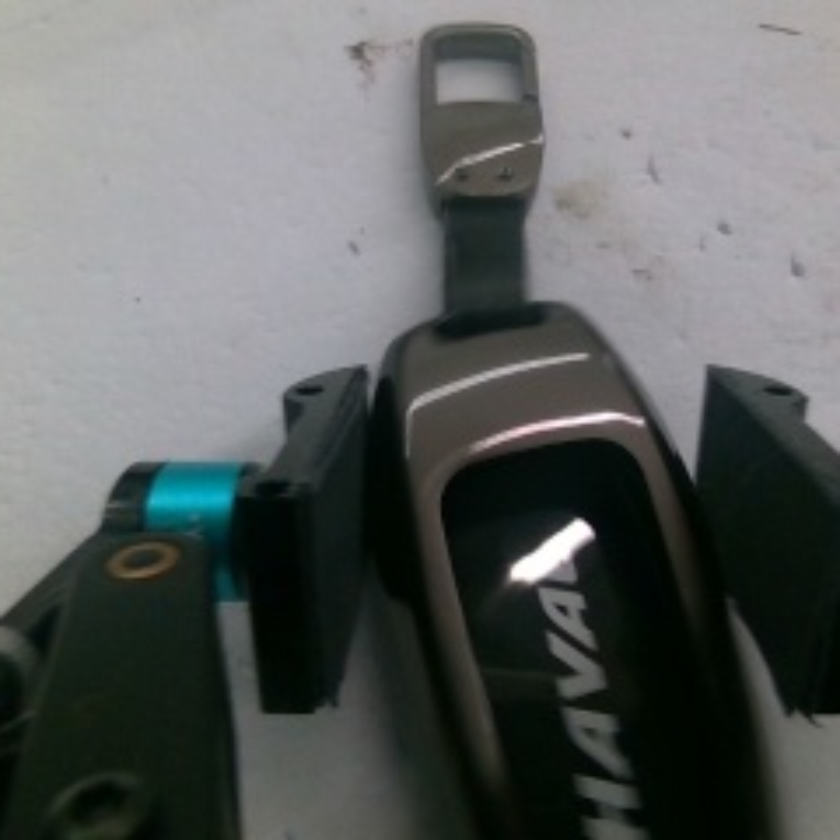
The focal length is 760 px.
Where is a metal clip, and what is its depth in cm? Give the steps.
Location: (481, 134)
Edge pixels: (421, 117), (540, 117)
Apparent size = 540 − 421 = 119 px
Real size ≈ 2.1 cm
Distance from the camera = focal length × real size / apparent size = 760 × 2.1 / 119 = 13.4 cm
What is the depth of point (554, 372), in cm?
9.3
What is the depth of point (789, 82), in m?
0.146
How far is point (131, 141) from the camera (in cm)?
13.3
